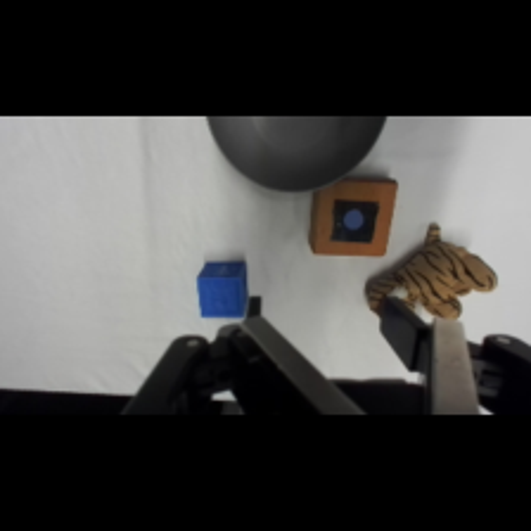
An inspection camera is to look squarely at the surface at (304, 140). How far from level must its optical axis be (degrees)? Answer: Approximately 86°.
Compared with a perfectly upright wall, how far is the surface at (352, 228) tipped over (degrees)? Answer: Approximately 88°.
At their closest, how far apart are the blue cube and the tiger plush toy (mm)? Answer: Approximately 159 millimetres.
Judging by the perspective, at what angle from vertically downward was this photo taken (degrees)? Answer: Approximately 20°.
